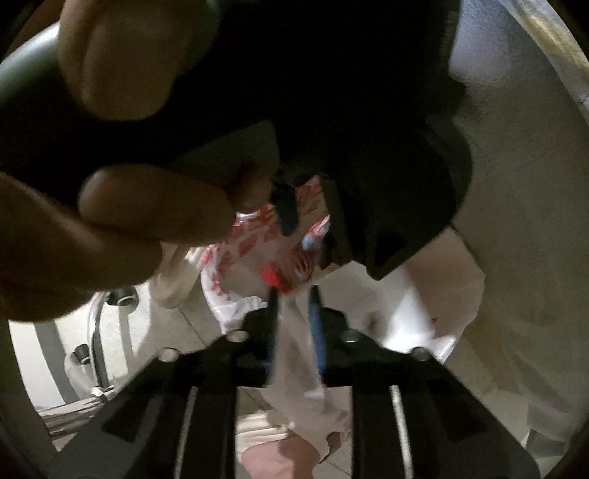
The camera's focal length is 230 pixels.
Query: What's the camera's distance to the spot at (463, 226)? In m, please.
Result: 0.172
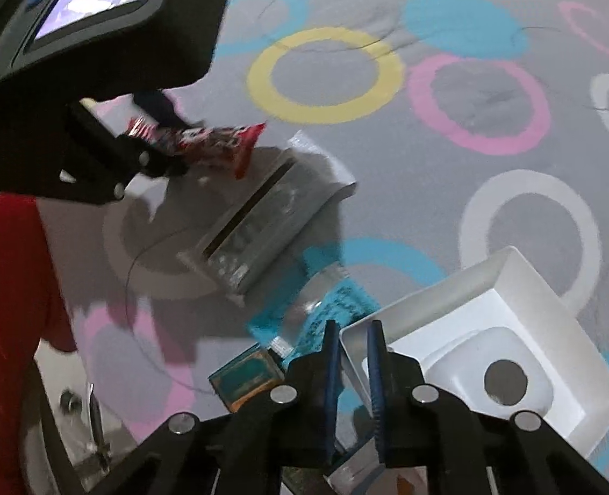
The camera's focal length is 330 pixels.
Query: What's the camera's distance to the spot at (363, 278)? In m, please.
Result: 0.176
